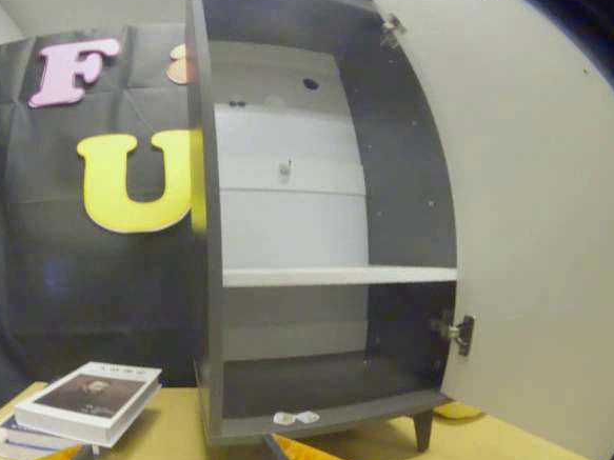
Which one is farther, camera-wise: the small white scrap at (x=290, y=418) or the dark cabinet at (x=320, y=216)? dark cabinet
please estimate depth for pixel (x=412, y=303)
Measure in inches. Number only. 10.6
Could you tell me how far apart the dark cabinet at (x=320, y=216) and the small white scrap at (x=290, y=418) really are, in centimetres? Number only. 20.6
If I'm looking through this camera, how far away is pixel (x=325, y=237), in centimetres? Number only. 32.2
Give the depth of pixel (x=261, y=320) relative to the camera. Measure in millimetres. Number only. 283
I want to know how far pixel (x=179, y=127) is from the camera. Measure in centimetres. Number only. 40.7
